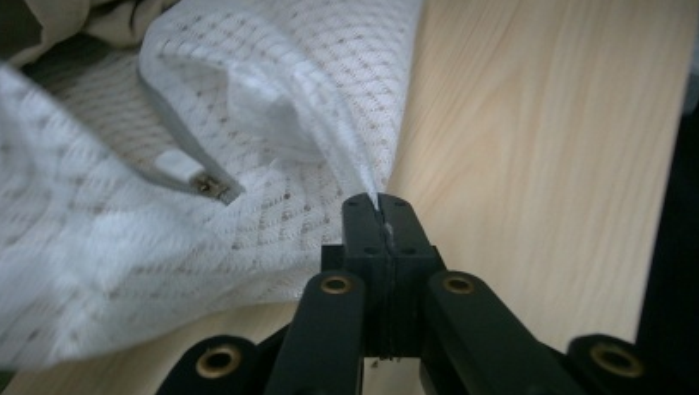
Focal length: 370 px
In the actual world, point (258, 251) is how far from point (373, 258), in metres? 0.039 m
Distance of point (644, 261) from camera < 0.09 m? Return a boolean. False
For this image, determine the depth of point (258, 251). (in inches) 4.0 in
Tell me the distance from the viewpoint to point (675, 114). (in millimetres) 150 mm
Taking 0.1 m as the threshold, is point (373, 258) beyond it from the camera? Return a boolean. False
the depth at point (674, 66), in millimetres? 159 mm
